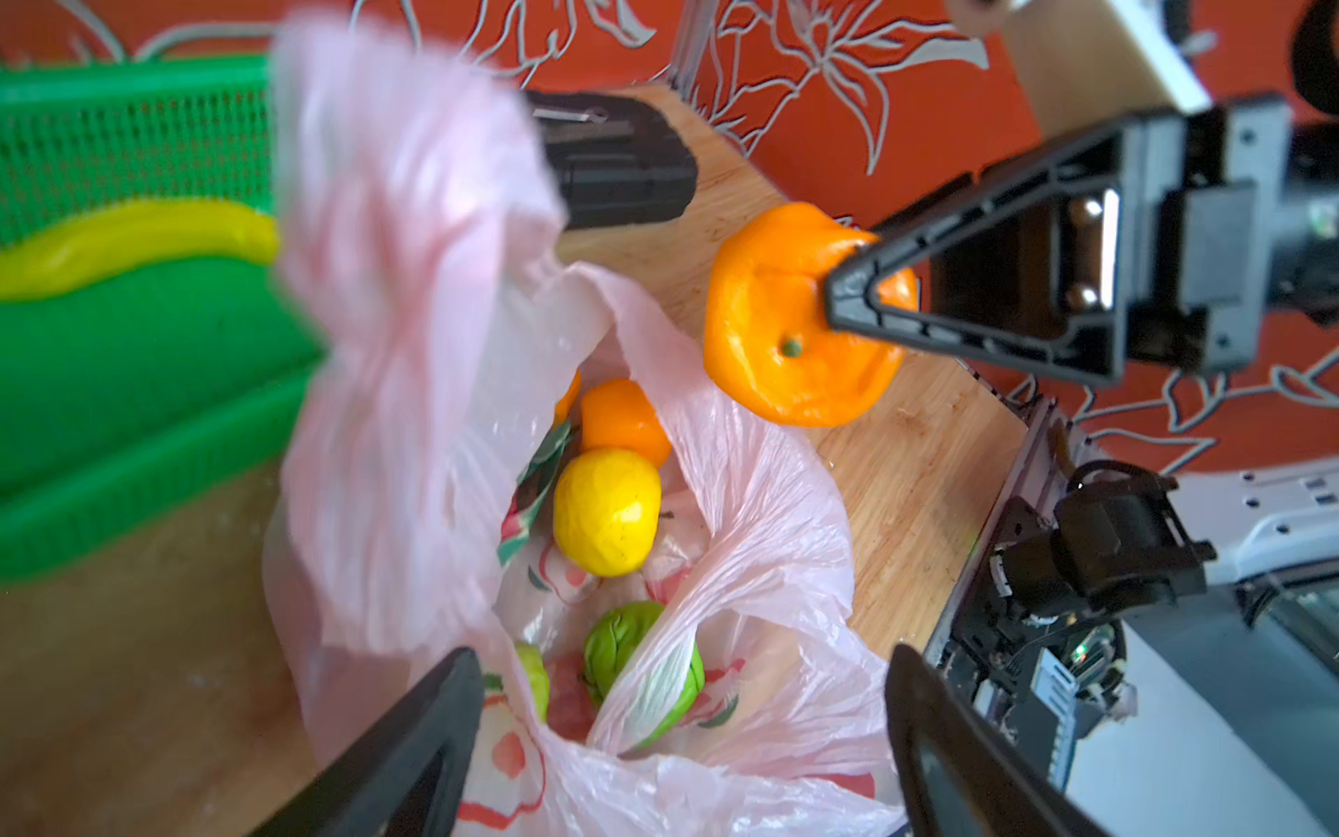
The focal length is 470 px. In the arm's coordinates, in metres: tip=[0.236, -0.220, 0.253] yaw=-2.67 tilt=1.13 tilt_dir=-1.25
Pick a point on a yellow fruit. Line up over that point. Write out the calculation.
Yellow fruit: at (606, 511)
Where the gripper would land: (553, 743)
Offset right in the image ≈ 0.009 m
Offset up in the image ≈ 0.106 m
Image right, in the arm's axes = (cos(yaw), sin(yaw)) = (cos(-2.67), sin(-2.67)) = (-0.891, -0.454)
Image up, in the arm's axes = (-sin(yaw), cos(yaw)) = (0.454, -0.891)
Move = offset right * image right + offset up * image up = 0.009 * (-0.891, -0.454) + 0.106 * (0.454, -0.891) = (0.040, -0.099) m
Target = tip + move = (0.236, -0.220) + (0.040, -0.099) = (0.276, -0.319) m
Length of the move = sqrt(0.040^2 + (-0.099)^2) = 0.107 m
Lined up before moving (within 0.02 m)? 0.107 >= 0.02, so no
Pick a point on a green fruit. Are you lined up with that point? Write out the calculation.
Green fruit: at (623, 649)
Where the gripper would land: (553, 743)
Offset right in the image ≈ 0.027 m
Offset up in the image ≈ 0.037 m
Image right, in the arm's axes = (cos(yaw), sin(yaw)) = (cos(-2.67), sin(-2.67)) = (-0.891, -0.454)
Image up, in the arm's axes = (-sin(yaw), cos(yaw)) = (0.454, -0.891)
Move = offset right * image right + offset up * image up = 0.027 * (-0.891, -0.454) + 0.037 * (0.454, -0.891) = (-0.007, -0.045) m
Target = tip + move = (0.236, -0.220) + (-0.007, -0.045) = (0.229, -0.265) m
Length of the move = sqrt((-0.007)^2 + (-0.045)^2) = 0.046 m
Lined up (within 0.02 m)? 0.046 >= 0.02, so no
